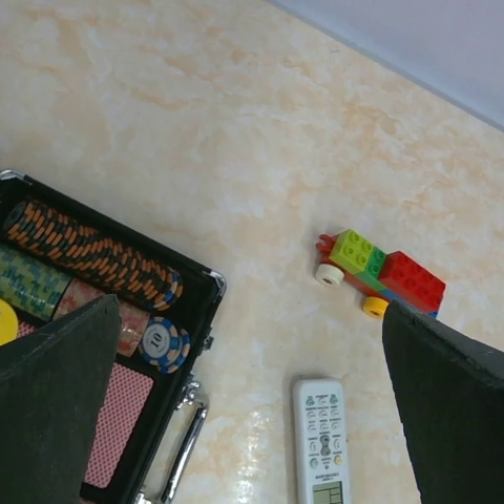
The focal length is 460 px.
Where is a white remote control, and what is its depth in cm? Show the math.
Pixel: (318, 396)
Edge pixels: (296, 443), (346, 440)
Apparent size = sqrt((346 - 296)**2 + (443 - 440)**2) = 50 px
True size ~ 4.9 cm
Depth = focal length * true size / apparent size = 460 * 4.9 / 50 = 45.1 cm
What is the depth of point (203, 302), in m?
0.39
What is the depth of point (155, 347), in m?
0.37
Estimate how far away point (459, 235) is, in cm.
56.3
